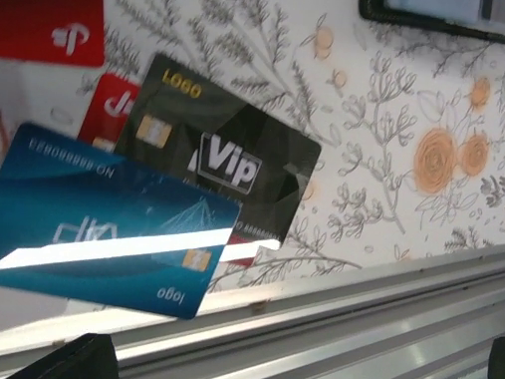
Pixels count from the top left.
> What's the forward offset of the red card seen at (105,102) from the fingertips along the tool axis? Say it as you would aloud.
seven centimetres
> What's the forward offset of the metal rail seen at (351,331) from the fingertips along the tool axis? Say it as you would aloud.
twelve centimetres
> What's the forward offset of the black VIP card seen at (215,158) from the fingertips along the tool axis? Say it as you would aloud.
nine centimetres
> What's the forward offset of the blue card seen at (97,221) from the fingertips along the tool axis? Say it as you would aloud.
six centimetres
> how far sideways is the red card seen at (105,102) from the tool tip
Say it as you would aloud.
seven centimetres left
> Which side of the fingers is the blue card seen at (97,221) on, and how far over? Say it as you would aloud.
seven centimetres left
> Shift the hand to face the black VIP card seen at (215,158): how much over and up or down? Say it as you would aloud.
four centimetres left and one centimetre up
